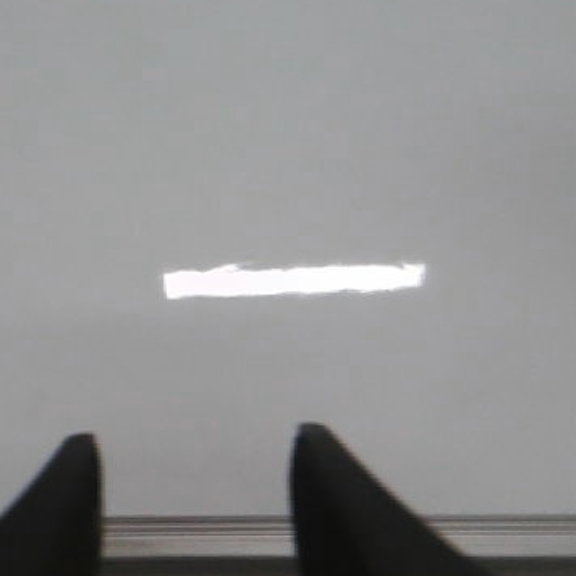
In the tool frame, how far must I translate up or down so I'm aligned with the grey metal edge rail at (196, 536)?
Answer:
For the arm to point straight at the grey metal edge rail at (196, 536), its up/down shift in the gripper frame is 0.166 m down.
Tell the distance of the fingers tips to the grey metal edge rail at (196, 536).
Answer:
Around 0.255 m to the grey metal edge rail at (196, 536).
